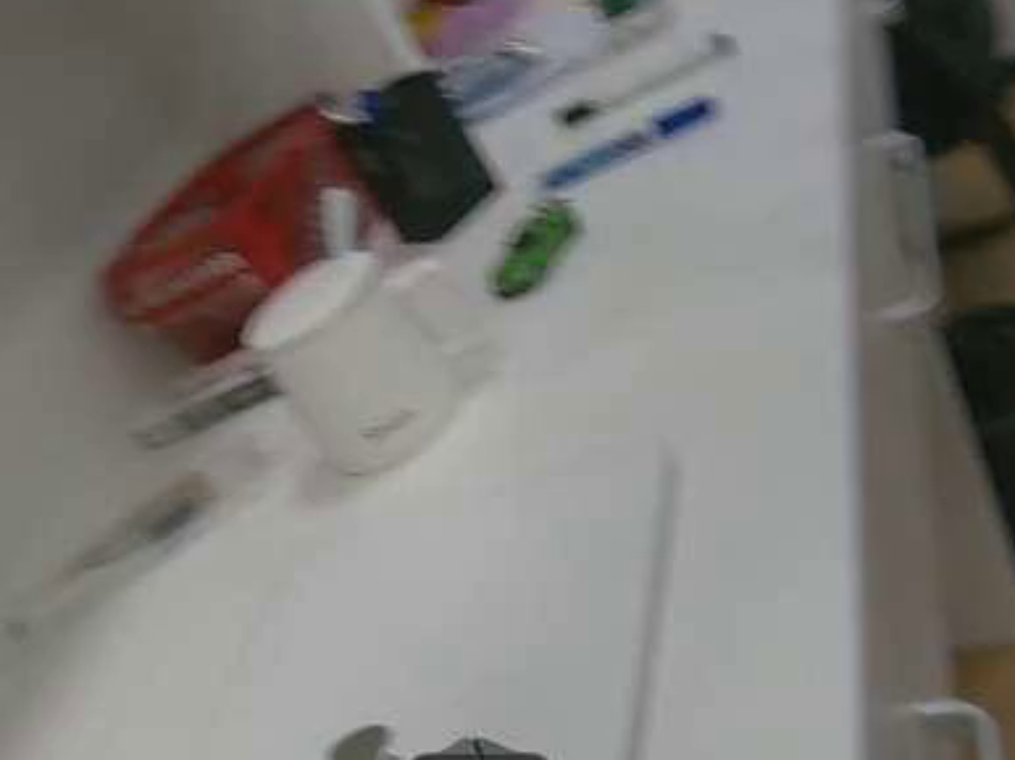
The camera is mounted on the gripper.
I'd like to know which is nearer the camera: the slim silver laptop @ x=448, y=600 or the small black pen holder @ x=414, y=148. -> The slim silver laptop
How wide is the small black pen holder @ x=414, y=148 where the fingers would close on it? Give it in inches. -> ~4 inches
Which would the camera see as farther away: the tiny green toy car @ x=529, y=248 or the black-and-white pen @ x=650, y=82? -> The black-and-white pen
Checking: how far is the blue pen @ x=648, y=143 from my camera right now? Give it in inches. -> ~29 inches
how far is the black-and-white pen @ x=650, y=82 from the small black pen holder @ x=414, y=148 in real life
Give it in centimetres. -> ~20 centimetres
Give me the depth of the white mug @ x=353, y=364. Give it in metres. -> ~0.55 metres
